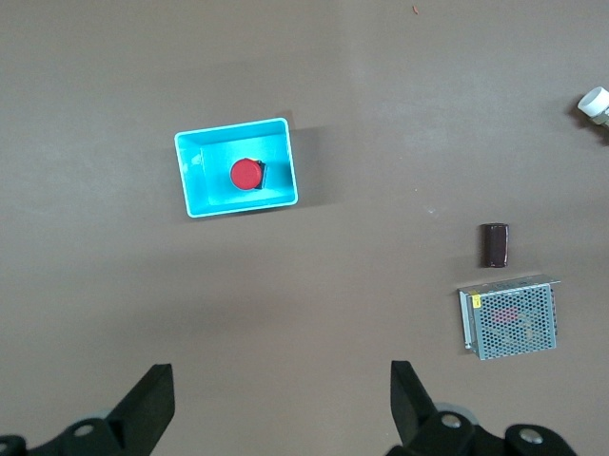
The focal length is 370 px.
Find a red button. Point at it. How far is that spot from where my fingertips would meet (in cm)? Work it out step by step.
Where the fingertips would meet: at (284, 371), depth: about 16.4 cm
Red button: at (245, 173), depth: about 45.7 cm
Ahead = object depth - fingertip depth = 45.7 - 16.4 = 29.3 cm
Right of the fingertips: about -6.6 cm
Down from the fingertips: about -13.5 cm
Straight-line distance = sqrt(ahead^2 + right^2 + down^2) = sqrt(29.3^2 + (-6.6)^2 + (-13.5)^2) = 32.9 cm
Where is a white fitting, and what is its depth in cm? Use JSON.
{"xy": [595, 102], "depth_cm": 47.6}
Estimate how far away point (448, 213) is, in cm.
53.4
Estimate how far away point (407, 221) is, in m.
0.538
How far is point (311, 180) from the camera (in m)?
0.534
